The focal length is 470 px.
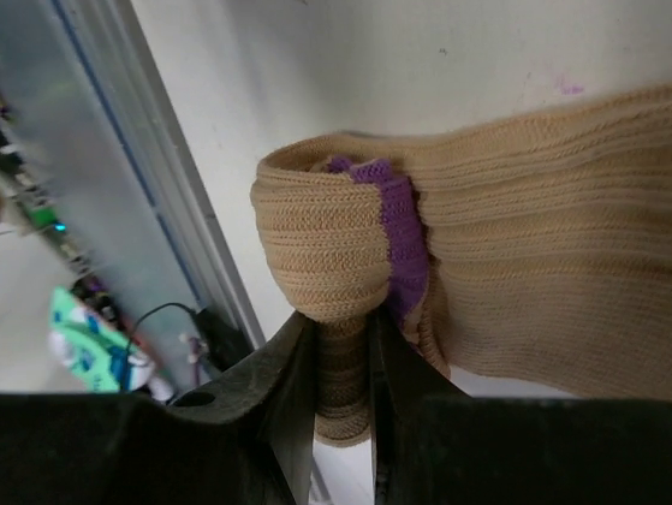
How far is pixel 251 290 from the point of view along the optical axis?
275 millimetres

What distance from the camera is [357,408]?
0.13 metres

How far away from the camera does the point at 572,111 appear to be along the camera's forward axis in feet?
0.28

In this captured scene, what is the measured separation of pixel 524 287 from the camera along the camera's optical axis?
0.345 ft

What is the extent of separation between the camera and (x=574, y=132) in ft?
0.28

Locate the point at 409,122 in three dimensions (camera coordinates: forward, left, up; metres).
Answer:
(0.121, -0.019, 0.034)

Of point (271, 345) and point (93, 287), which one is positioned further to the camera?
point (93, 287)

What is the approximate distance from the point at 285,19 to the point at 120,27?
0.393ft

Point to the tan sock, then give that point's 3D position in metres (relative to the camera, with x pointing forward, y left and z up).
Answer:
(546, 231), at (0.095, -0.044, 0.004)

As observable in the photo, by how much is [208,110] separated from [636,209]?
167 mm

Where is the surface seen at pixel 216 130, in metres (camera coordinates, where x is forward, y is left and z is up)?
(0.203, 0.050, 0.052)

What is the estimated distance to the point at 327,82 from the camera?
13.6 centimetres

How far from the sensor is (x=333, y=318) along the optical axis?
124 mm

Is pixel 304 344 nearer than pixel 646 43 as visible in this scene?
No

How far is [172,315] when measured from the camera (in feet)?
1.52

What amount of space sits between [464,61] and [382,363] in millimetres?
66

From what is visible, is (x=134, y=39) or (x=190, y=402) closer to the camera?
(x=190, y=402)

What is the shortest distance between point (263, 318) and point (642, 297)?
0.734 ft
